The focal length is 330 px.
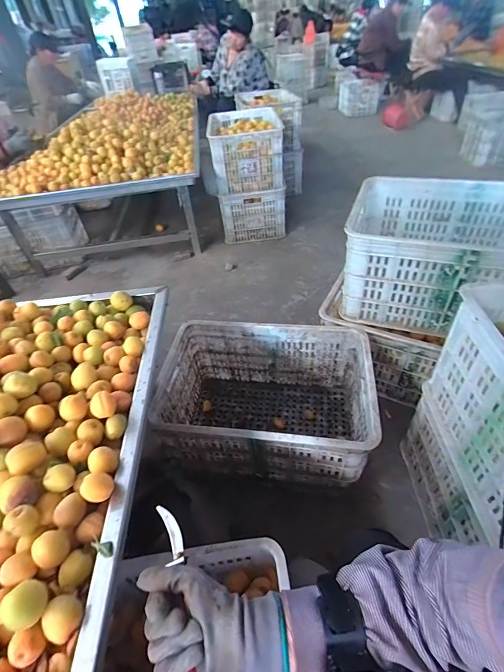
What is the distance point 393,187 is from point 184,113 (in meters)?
2.093

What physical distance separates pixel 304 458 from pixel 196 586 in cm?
49.6

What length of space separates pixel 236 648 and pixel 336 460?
511 millimetres

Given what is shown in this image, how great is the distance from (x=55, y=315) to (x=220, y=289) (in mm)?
928

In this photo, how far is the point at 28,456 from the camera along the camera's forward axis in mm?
470

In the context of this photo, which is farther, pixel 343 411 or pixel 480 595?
pixel 343 411

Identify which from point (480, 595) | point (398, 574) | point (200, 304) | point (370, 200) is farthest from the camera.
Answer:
point (200, 304)

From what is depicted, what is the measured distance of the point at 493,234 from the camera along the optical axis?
3.217 feet

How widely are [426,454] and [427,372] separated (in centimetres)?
22.1

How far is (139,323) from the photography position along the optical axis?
736 millimetres

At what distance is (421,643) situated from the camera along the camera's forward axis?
0.939 ft

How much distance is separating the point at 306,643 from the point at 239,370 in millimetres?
823

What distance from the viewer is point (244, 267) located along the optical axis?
169.2 centimetres

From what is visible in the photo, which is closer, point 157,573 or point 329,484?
point 157,573

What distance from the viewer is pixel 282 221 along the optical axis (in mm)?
1809

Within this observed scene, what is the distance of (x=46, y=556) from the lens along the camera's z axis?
1.294 ft

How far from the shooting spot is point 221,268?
5.554 feet

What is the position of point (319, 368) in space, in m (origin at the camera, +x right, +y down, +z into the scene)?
(0.210, 0.101, 1.025)

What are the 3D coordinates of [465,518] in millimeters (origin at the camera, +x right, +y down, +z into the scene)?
(406, 347, 628)

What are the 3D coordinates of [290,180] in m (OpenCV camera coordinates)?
(0.258, -1.051, 2.233)

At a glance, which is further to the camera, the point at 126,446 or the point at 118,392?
the point at 118,392

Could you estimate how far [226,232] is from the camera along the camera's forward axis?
6.040 feet

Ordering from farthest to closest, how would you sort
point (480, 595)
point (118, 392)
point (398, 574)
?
point (118, 392)
point (398, 574)
point (480, 595)
